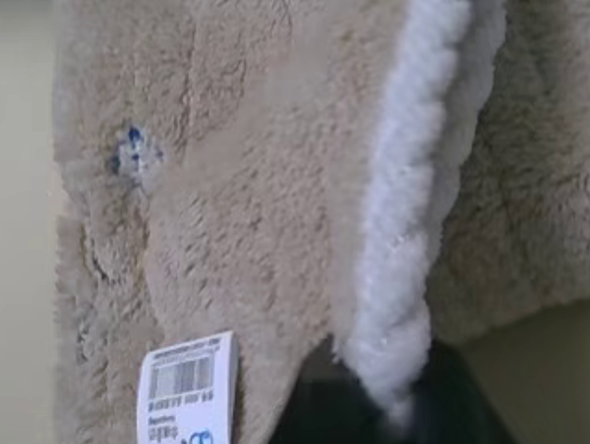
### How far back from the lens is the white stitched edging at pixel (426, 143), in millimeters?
120 millimeters

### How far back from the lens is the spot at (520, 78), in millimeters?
156 millimeters

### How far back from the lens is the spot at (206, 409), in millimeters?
157 millimeters

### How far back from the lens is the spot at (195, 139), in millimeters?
188 millimeters

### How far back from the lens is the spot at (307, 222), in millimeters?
153 millimeters

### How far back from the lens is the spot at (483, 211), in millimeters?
145 millimeters

